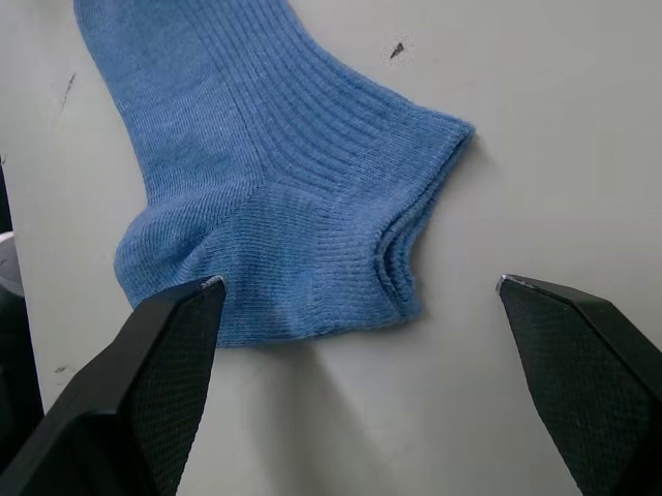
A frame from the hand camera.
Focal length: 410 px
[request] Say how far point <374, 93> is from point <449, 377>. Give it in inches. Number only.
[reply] 3
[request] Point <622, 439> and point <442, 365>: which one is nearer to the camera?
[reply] point <622, 439>
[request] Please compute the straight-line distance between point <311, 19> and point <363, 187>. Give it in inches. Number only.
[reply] 3
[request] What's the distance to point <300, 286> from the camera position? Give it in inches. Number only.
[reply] 4
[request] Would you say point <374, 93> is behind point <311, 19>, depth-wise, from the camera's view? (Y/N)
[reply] N
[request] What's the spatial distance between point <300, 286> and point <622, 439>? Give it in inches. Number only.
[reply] 3
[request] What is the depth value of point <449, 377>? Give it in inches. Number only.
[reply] 4
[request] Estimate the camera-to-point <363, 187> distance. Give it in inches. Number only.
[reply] 4
